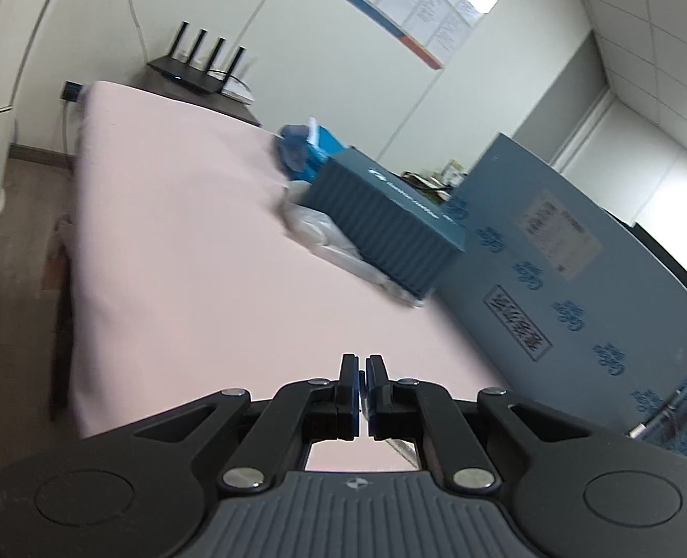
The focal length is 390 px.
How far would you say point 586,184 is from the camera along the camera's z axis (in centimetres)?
361.4

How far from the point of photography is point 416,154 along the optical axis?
2630mm

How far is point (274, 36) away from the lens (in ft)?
5.04

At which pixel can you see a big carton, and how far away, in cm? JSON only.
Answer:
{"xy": [592, 285], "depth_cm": 46.7}

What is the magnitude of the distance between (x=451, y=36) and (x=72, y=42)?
2042mm

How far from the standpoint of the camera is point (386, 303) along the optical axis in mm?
508

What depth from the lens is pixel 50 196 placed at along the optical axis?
1242 mm

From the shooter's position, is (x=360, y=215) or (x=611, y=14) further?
(x=611, y=14)

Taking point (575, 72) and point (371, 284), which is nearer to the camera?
point (371, 284)

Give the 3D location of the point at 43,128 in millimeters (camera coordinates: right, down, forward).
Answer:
(-1289, -627, 1217)

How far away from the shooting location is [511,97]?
2675 millimetres

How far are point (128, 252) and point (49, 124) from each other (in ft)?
5.11

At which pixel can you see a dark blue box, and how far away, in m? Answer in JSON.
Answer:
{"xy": [388, 222], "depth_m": 0.509}

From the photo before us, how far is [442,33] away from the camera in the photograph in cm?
195.0

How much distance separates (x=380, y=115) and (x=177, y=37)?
133.5cm

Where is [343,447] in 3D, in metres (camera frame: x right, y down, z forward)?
(-0.001, 0.125, 0.274)

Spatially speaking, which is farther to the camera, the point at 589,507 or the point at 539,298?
the point at 539,298

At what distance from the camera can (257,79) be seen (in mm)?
1663

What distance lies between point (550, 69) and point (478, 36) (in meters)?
1.07
